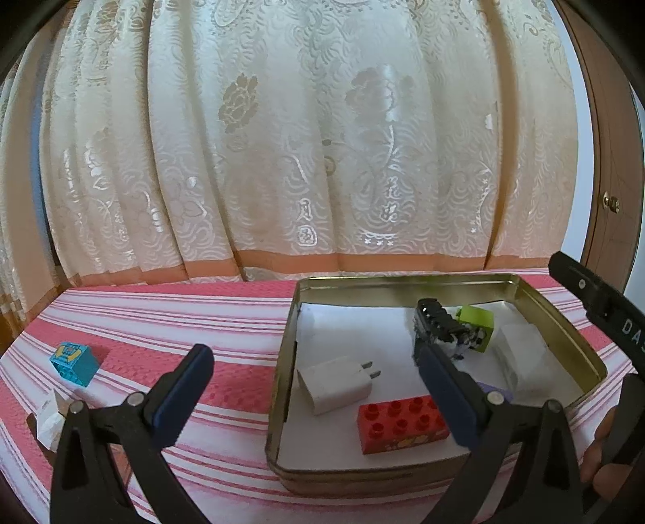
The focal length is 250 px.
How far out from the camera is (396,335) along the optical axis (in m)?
0.24

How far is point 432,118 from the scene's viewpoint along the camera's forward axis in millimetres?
251

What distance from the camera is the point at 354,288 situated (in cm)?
26.9

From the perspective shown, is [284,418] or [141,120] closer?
[284,418]

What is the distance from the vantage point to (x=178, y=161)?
0.859 ft

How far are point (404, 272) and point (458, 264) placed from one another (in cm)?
10.2

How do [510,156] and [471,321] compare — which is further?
[510,156]

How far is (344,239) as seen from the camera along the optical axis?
35.3cm

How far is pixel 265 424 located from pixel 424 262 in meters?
0.32

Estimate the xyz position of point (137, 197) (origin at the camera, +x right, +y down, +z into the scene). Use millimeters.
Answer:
(-269, -118, 287)

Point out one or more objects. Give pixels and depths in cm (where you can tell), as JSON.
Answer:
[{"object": "white charger", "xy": [335, 383], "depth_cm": 16.7}, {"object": "red brick", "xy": [399, 423], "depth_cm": 13.2}, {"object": "blue cube", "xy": [75, 363]}, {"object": "gold metal tin", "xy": [284, 363]}, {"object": "green block", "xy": [478, 323], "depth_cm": 19.7}, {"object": "cream curtain", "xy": [302, 141], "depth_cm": 26.9}]

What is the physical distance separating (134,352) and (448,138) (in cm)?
50.6

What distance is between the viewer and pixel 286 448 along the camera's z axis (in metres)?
0.14

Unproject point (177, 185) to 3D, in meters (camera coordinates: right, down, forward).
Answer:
(-0.189, -0.123, 0.281)

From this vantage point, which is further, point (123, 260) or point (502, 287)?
point (123, 260)

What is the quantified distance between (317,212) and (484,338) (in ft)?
0.83

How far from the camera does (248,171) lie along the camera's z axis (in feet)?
1.00

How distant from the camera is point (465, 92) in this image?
0.760 ft
